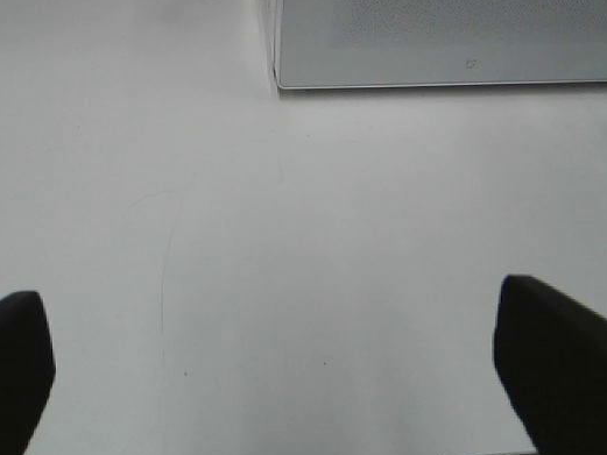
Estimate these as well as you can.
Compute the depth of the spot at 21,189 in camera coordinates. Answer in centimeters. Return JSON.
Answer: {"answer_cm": 43.3}
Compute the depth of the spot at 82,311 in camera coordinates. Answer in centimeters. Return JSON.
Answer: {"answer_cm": 37.3}
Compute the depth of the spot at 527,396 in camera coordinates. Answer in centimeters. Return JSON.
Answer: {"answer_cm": 11.5}
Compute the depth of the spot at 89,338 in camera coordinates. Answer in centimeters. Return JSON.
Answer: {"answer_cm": 36.2}
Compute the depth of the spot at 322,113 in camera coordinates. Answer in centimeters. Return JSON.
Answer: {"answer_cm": 48.7}
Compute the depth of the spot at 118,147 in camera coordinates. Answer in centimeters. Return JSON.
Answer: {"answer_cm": 46.2}
